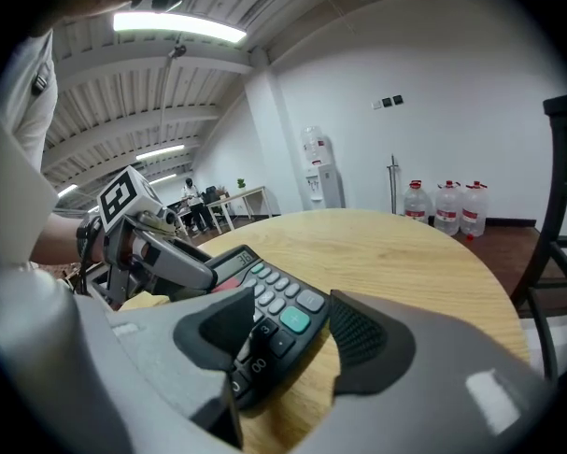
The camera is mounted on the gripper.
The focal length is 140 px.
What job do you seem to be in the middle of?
Handling or pressing keys on a calculator
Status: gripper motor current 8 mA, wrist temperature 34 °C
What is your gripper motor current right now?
My gripper motor current is 8 mA.
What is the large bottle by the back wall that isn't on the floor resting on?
It is resting on top of the white water dispenser.
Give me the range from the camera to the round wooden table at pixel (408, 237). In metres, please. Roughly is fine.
0.2 metres from the camera.
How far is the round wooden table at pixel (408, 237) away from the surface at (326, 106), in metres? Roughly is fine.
Roughly 1.8 metres.
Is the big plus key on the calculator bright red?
No, the big plus key is a teal green colour.
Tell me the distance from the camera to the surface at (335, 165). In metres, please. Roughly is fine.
Around 1.6 metres.
